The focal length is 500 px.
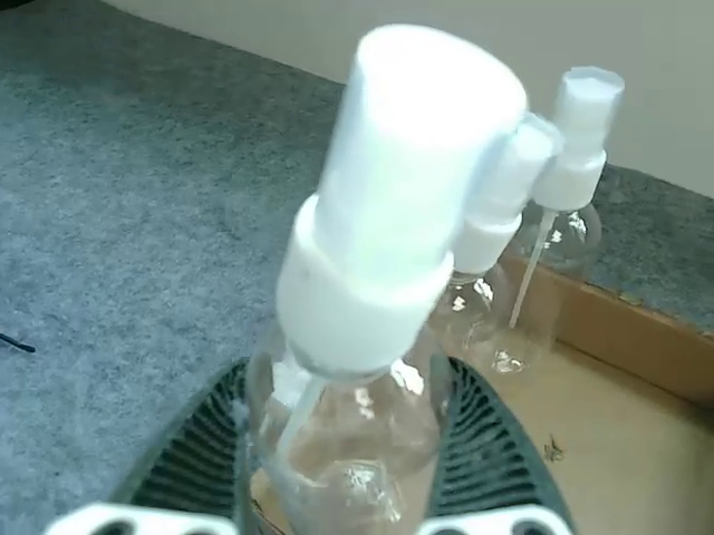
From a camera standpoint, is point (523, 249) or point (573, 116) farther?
point (523, 249)

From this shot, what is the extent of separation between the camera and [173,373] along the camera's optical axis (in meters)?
0.234

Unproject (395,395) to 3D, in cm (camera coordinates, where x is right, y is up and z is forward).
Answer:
(0.5, -2.6, 10.2)

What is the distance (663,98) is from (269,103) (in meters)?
0.278

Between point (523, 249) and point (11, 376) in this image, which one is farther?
point (11, 376)

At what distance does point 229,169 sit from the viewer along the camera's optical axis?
0.342 metres

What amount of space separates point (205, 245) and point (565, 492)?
0.220 metres

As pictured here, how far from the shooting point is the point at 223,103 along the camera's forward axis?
1.316 ft

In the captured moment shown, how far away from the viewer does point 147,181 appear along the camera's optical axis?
0.331m

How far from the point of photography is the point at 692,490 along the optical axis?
0.201 metres

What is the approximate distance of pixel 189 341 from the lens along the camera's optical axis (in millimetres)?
247

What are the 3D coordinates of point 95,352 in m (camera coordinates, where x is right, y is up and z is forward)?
(-0.131, -0.041, 0.241)

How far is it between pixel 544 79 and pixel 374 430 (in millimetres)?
310

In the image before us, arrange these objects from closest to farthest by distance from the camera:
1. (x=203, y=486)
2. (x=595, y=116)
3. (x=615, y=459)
(x=203, y=486)
(x=595, y=116)
(x=615, y=459)

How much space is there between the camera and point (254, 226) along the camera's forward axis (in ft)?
0.997

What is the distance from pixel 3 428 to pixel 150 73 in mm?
321

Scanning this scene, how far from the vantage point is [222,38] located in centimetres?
47.1
